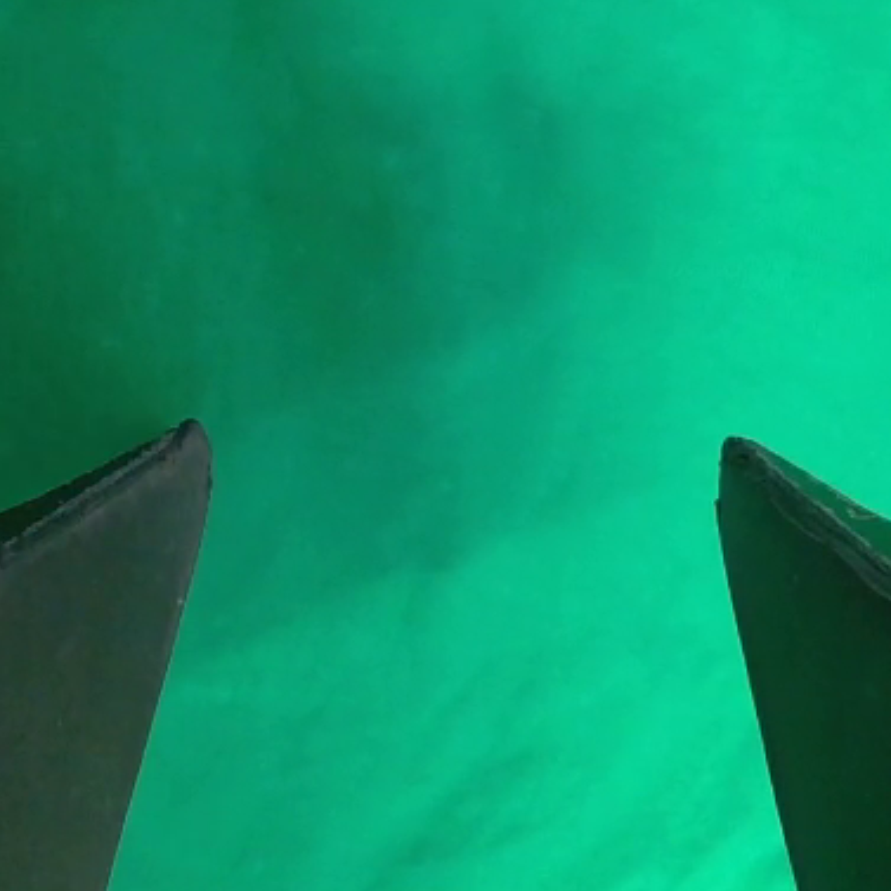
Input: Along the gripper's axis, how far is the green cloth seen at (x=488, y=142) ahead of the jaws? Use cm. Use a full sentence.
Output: Projected onto the approach axis, the distance from the fingertips to the green cloth seen at (x=488, y=142) comes to 6.0 cm.
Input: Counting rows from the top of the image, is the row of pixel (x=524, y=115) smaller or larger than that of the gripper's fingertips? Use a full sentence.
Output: The row number is smaller for pixel (x=524, y=115).
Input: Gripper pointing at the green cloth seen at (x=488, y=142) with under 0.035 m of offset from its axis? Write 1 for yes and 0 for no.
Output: 1
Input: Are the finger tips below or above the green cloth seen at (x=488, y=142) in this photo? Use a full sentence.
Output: The finger tips appear below the green cloth seen at (x=488, y=142) in the photo.
